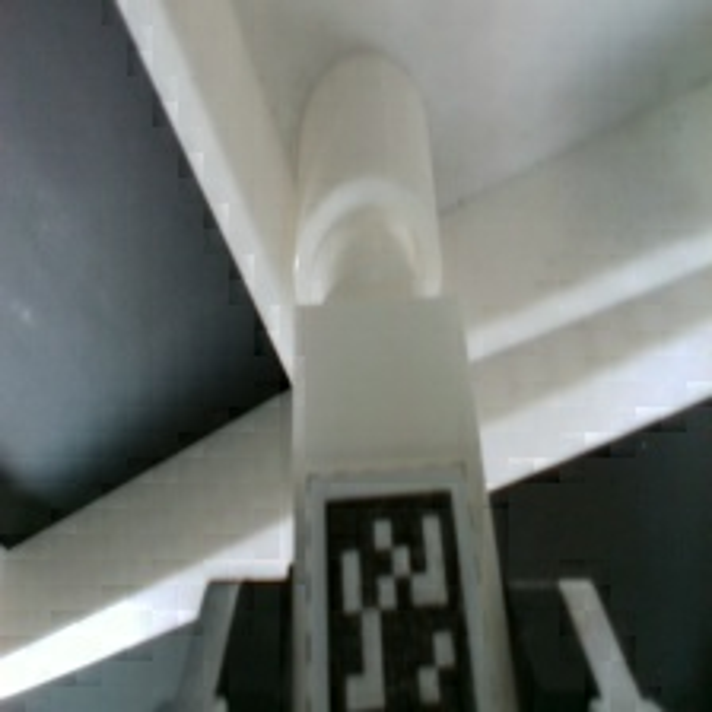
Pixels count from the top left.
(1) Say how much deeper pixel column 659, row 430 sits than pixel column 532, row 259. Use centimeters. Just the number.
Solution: 7.3
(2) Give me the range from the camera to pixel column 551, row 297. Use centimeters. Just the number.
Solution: 11.8
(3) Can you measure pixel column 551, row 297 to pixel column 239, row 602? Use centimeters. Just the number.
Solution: 8.0
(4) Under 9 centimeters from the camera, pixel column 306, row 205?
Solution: nope
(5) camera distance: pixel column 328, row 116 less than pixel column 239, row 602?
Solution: nope
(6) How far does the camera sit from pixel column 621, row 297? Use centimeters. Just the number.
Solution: 12.0
